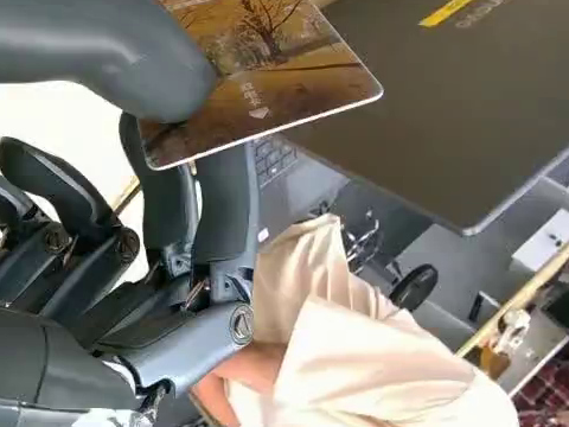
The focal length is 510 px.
**Depth check: is pixel (497, 52) in front of pixel (460, 252) from the camera's point of view? (yes/no)**
Yes.

**Estimate how far from the lens pixel (509, 39) is.**
36 cm.

**Estimate the real-world distance between pixel (382, 110) and pixel (497, 52).**
8 cm.

**Estimate the real-world distance between pixel (535, 45) and pixel (127, 180).**
31 cm.

**Quick one: depth of pixel (451, 329)?**
274 cm.

